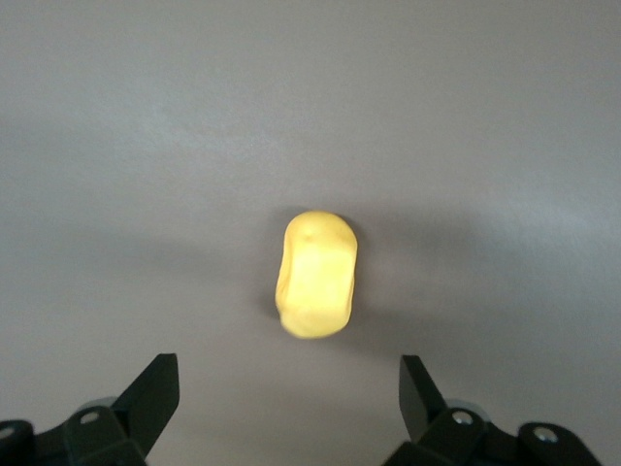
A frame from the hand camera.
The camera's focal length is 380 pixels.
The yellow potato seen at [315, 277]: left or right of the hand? Right.
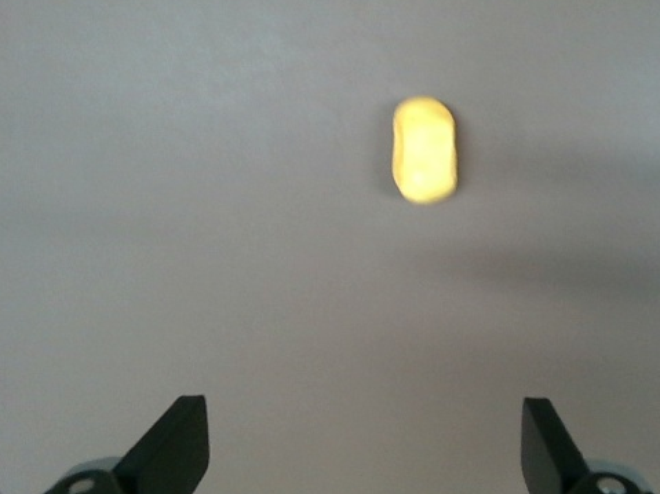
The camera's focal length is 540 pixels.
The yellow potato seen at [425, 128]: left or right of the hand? Right.
